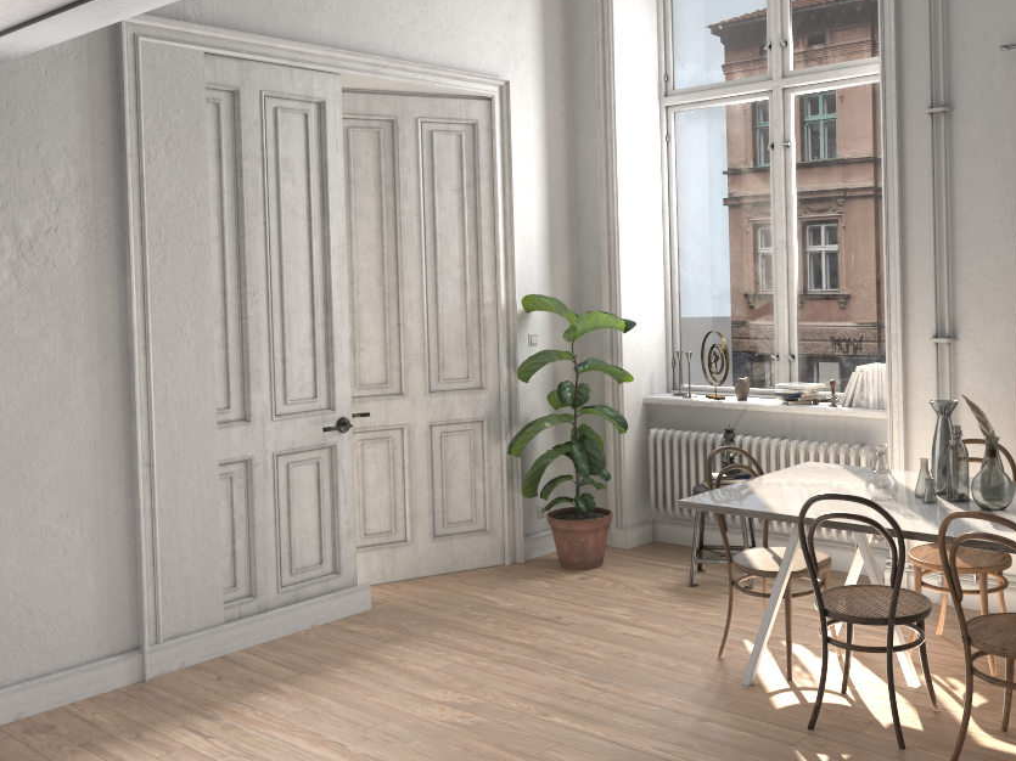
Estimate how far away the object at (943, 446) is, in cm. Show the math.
Endpoints: (943, 399), (943, 495)
Actual size: about 39.9 cm
Apparent size = 495 - 399 = 96 px
Focal length: about 1080 px
Depth = focal length * actual size / apparent size = 1080 * 39.9 / 96 = 448.9 cm
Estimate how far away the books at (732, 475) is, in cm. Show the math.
Endpoints: (713, 478), (751, 477)
Actual size: about 21.6 cm
Apparent size = sqrt((751 - 713)^2 + (478 - 477)^2) = 38 px
Depth = focal length * actual size / apparent size = 1080 * 21.6 / 38 = 613.9 cm
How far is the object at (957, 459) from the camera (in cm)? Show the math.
Endpoints: (957, 425), (957, 502)
Actual size: about 31.0 cm
Apparent size = 502 - 425 = 77 px
Depth = focal length * actual size / apparent size = 1080 * 31.0 / 77 = 434.8 cm
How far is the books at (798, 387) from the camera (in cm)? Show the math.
Endpoints: (774, 389), (827, 386)
Actual size: about 31.3 cm
Apparent size = sqrt((827 - 774)^2 + (389 - 386)^2) = 53 px
Depth = focal length * actual size / apparent size = 1080 * 31.3 / 53 = 637.8 cm
